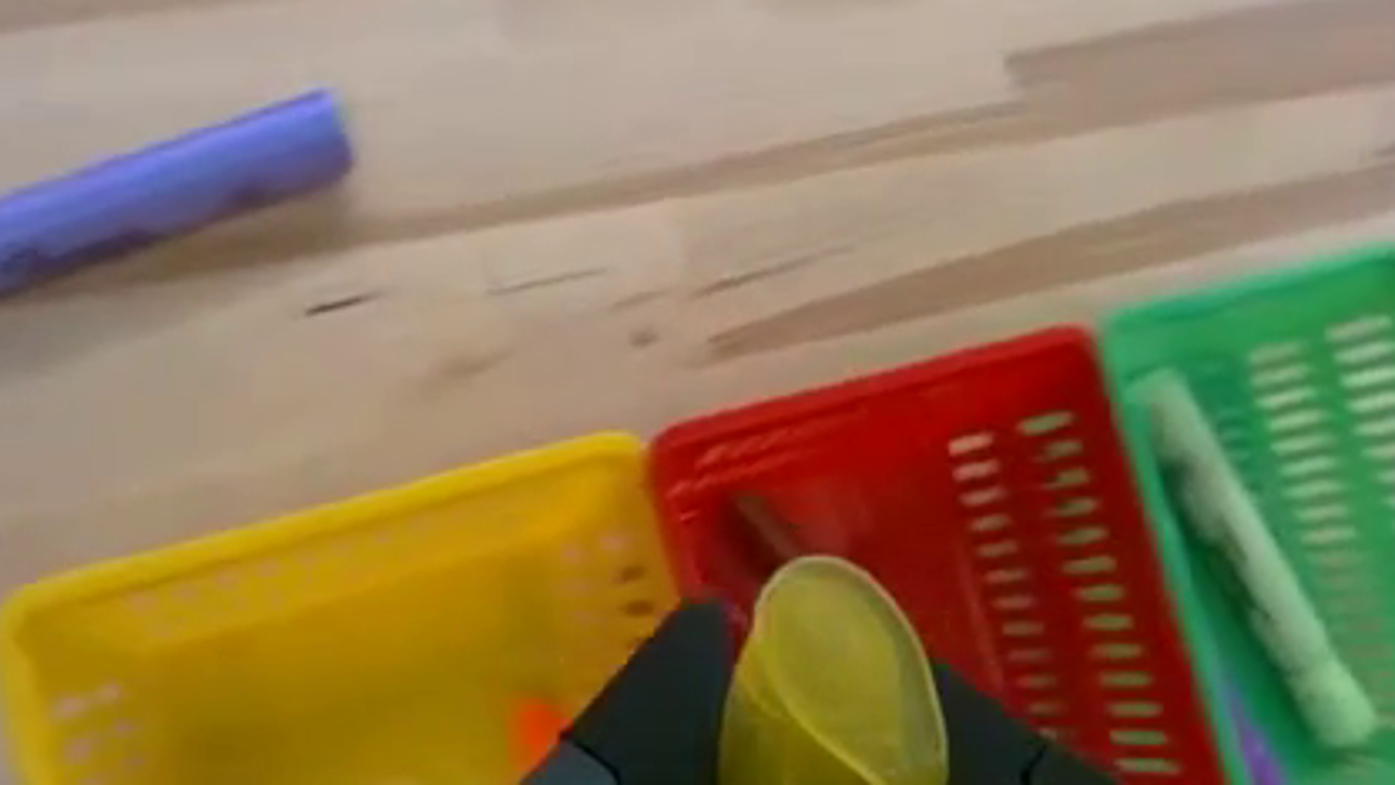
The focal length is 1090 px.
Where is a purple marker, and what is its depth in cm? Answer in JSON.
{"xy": [31, 223], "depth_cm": 21.0}
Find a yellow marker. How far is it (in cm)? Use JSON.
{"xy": [823, 739], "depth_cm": 7.0}
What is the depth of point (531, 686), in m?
0.242
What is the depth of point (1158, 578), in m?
0.240
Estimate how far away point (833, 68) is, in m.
0.295
